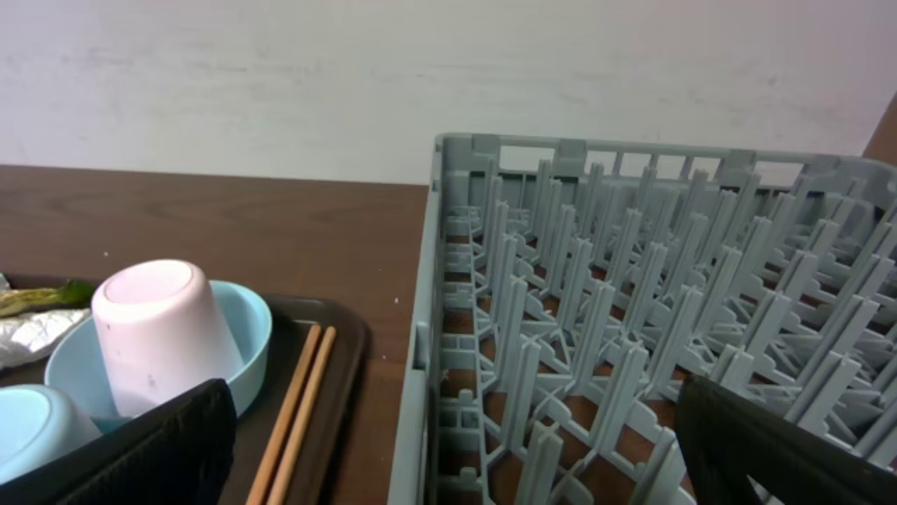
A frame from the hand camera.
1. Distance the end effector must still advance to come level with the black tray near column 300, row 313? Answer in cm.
For the fingertips to be even with the black tray near column 300, row 313, the arm must advance 24.1 cm.
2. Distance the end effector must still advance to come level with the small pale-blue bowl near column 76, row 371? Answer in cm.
For the fingertips to be even with the small pale-blue bowl near column 76, row 371, the arm must advance 14.0 cm.
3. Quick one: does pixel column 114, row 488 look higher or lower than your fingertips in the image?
In the image, pixel column 114, row 488 appears lower than the fingertips.
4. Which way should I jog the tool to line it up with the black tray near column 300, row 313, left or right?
To bring the tool in line with the black tray near column 300, row 313, nudge it left.
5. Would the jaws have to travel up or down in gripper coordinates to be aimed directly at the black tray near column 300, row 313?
In the end effector's frame, the vertical direction toward the black tray near column 300, row 313 is down.
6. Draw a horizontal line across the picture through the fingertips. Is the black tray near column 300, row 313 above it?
Yes.
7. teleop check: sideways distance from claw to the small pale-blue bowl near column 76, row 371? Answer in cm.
Lining my fingers up with the small pale-blue bowl near column 76, row 371 takes a sideways move of 21.9 cm to the left.
